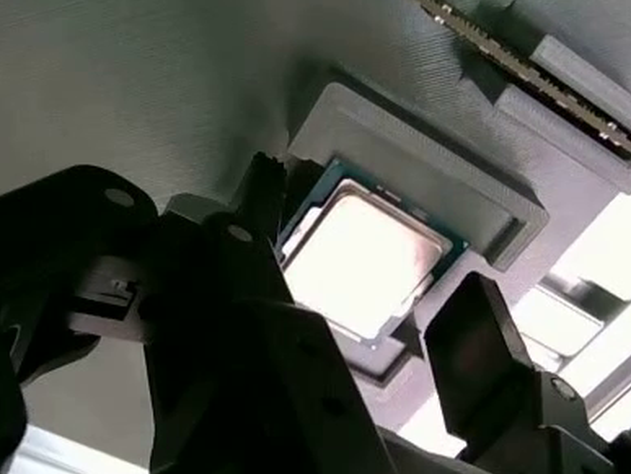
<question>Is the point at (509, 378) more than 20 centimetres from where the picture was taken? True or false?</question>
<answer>False.</answer>
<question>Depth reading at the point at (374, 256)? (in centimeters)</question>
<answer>14.6 centimetres.</answer>
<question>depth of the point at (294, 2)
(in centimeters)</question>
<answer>13.3 centimetres.</answer>
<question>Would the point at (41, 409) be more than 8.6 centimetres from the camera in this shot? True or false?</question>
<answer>True.</answer>
